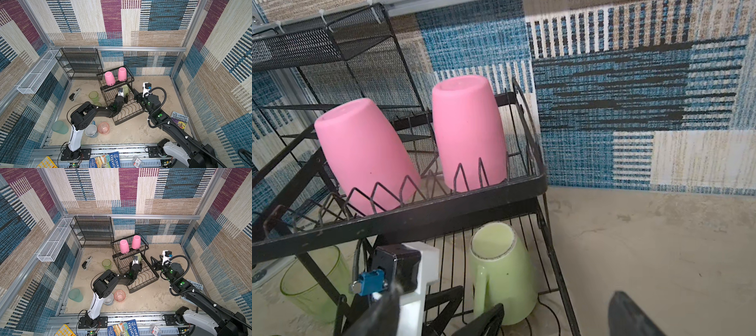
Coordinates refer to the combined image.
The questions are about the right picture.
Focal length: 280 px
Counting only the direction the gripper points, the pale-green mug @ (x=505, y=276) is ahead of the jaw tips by 17.2cm.
